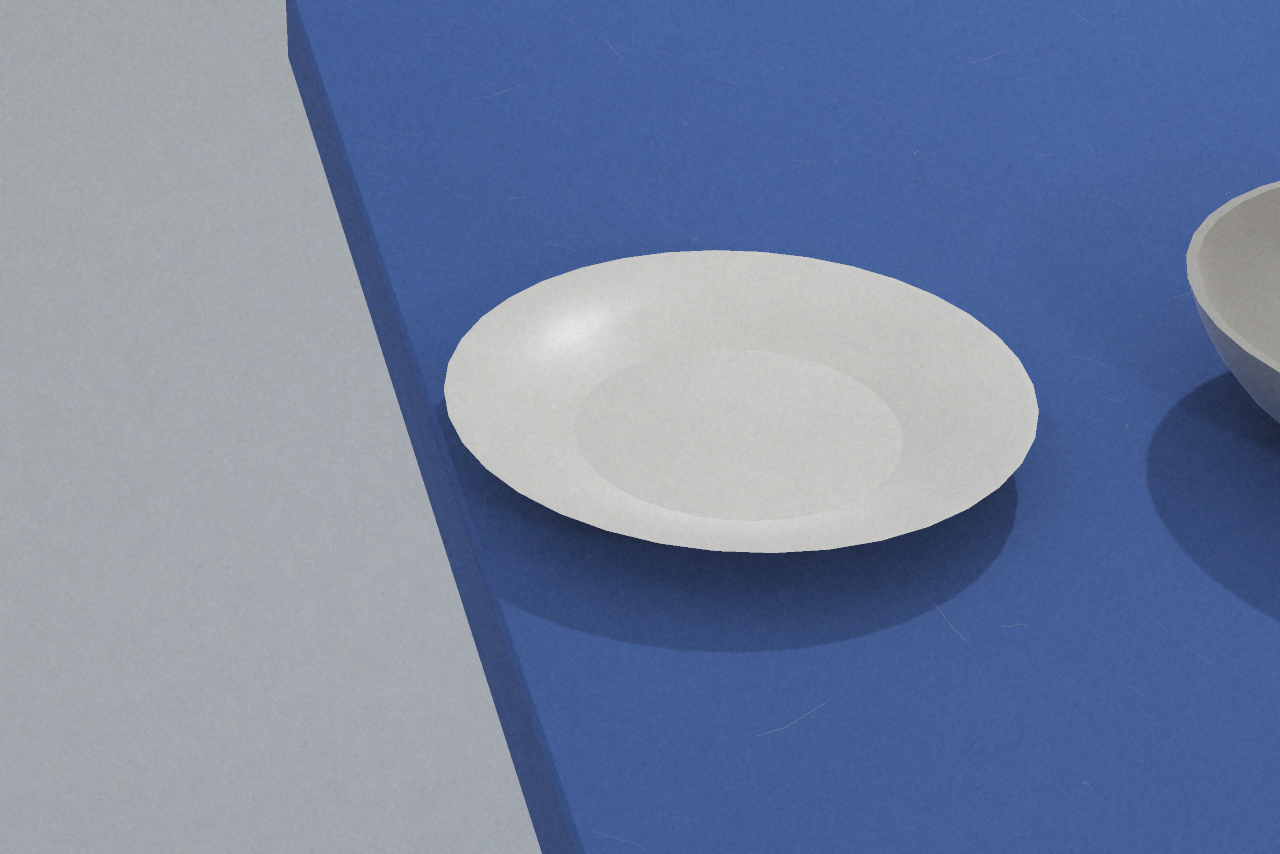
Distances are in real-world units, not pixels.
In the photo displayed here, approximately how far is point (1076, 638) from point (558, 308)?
0.595 ft

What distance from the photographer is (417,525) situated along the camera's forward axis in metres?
1.79

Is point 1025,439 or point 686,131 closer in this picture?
point 1025,439

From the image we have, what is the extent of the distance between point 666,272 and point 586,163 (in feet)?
0.35

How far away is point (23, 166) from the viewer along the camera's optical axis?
224.7 cm

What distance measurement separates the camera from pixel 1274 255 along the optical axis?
0.73m

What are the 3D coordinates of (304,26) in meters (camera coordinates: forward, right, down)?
(0.920, -0.118, -0.141)

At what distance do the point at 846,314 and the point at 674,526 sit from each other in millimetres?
121

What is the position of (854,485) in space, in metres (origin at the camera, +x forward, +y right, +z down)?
(0.665, 0.055, 0.015)

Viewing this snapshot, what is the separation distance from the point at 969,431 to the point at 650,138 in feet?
0.71

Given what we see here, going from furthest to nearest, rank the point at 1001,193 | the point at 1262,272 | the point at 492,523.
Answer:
the point at 1001,193 > the point at 1262,272 > the point at 492,523

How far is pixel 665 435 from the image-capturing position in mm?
683

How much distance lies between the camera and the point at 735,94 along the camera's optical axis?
0.88m

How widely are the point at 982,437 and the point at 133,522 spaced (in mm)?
1195

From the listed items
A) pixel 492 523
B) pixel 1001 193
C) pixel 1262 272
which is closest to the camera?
pixel 492 523

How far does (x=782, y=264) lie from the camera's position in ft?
2.43

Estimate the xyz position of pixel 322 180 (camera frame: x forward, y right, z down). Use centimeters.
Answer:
(224.1, -27.3, -21.2)

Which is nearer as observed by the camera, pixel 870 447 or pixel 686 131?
pixel 870 447

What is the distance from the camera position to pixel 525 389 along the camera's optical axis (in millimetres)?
688

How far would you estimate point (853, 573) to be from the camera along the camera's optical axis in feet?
2.09

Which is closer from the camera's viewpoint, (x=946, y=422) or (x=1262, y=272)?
(x=946, y=422)

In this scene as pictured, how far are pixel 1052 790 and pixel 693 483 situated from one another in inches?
5.43

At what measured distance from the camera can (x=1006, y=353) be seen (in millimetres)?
698
